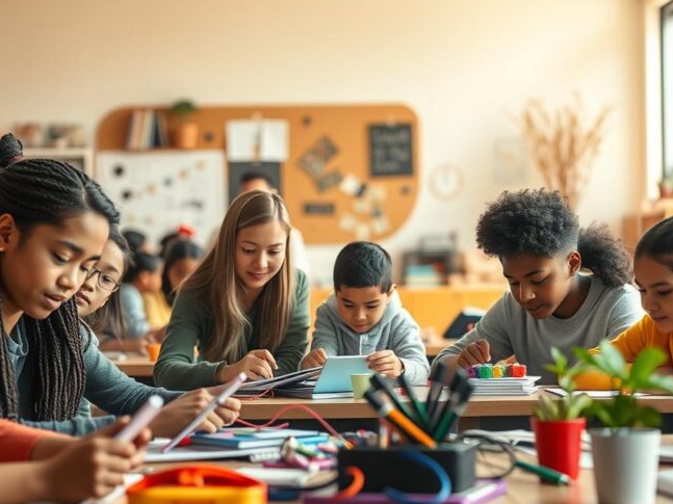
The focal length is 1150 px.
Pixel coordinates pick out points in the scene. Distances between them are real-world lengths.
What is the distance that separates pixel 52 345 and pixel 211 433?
1.47ft

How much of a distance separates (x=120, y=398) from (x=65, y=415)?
21 cm

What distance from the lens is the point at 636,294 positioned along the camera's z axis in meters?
3.27

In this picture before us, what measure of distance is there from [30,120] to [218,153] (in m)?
1.28

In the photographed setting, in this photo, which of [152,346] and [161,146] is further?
[161,146]

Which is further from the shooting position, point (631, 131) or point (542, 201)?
point (631, 131)

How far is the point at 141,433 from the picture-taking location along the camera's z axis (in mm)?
1417

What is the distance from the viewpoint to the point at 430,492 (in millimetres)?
1326

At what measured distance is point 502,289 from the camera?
7153 mm

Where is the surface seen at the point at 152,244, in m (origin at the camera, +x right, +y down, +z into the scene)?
(-1.23, -0.05, 7.69)

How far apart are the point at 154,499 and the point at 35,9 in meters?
6.93

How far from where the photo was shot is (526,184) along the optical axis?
779 cm

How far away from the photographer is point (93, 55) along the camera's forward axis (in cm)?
769

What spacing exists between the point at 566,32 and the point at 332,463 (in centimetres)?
663

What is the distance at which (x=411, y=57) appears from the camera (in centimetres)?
776

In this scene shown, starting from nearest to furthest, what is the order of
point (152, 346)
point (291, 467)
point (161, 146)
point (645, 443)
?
1. point (645, 443)
2. point (291, 467)
3. point (152, 346)
4. point (161, 146)

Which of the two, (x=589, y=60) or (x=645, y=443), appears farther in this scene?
(x=589, y=60)

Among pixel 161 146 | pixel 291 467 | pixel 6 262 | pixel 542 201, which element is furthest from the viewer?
pixel 161 146

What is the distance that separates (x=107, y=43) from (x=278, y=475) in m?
6.56

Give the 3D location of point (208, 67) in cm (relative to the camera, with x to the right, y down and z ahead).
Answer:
(-86, -124, 771)

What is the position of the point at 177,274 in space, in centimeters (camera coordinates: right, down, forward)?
(-71, 10, 510)

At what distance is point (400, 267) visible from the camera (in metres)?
7.77

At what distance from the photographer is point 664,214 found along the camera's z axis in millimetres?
6800
